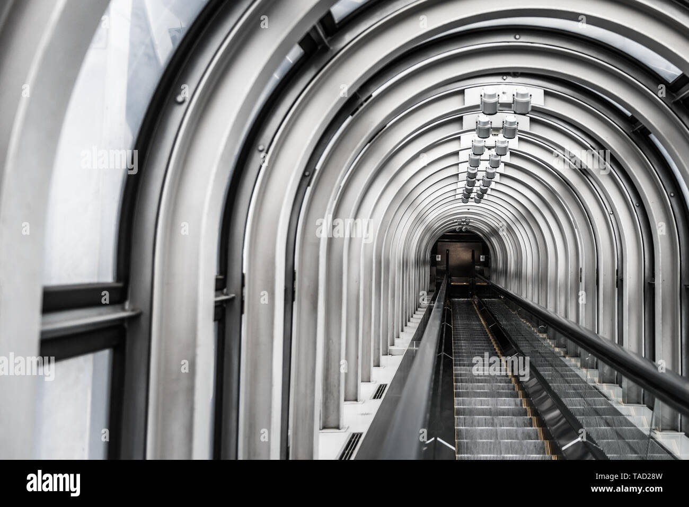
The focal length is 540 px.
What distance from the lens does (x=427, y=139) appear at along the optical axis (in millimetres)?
11047

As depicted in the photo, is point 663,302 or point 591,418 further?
point 663,302

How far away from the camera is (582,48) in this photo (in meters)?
7.26

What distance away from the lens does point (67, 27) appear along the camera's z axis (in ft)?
6.14

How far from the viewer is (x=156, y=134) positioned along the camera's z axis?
3.19m

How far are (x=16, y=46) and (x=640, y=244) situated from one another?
11.1m

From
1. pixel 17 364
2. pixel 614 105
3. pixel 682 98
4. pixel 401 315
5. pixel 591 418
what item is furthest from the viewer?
pixel 401 315

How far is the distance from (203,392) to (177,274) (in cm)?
77

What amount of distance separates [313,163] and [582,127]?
5389 millimetres

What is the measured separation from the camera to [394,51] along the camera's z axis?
5656 mm

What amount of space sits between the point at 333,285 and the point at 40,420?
563cm

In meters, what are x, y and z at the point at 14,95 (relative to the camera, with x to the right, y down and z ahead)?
(-1.07, -0.51, 1.76)

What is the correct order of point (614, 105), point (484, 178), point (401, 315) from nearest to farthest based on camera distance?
point (614, 105) < point (484, 178) < point (401, 315)

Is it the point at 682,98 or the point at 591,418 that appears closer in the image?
the point at 591,418

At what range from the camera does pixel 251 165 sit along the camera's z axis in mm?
4891

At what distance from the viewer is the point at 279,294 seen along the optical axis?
16.7 ft

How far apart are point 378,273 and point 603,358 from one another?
729 cm

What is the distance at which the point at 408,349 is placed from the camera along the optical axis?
629 cm

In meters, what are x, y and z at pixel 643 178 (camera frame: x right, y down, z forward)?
(5.04, -1.26, 9.16)

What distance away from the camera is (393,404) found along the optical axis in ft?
11.3

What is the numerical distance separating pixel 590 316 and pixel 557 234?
369 cm

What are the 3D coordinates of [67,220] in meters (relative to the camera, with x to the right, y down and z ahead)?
(-1.27, -0.15, 2.49)

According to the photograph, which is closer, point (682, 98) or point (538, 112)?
point (682, 98)
